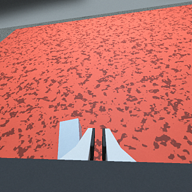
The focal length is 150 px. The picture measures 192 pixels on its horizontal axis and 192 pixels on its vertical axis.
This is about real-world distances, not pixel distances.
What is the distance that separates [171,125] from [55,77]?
0.914 feet

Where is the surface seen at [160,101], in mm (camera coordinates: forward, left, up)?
(264, -116, -10)

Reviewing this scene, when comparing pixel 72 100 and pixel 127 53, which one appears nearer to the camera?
pixel 72 100

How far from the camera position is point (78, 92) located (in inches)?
12.42

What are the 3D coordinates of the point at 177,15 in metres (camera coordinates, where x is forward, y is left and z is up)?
(0.583, -0.324, 0.322)

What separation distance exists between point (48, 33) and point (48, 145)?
1.796 feet

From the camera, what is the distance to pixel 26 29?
0.729 metres

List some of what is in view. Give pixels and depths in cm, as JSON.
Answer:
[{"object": "block", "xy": [68, 136], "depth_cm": 21.1}]

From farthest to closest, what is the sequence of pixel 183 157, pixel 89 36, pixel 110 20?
pixel 110 20
pixel 89 36
pixel 183 157

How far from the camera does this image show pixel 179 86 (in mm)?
286

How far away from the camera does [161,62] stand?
35.6 cm

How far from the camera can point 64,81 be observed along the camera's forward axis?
1.158 feet

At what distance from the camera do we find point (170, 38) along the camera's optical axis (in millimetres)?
441

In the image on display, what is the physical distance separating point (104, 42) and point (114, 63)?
13.8cm

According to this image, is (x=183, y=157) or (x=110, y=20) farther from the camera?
(x=110, y=20)

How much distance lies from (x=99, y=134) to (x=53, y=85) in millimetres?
178

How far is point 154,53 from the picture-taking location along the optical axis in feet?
1.277

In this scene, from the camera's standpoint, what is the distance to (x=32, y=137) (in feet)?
0.810
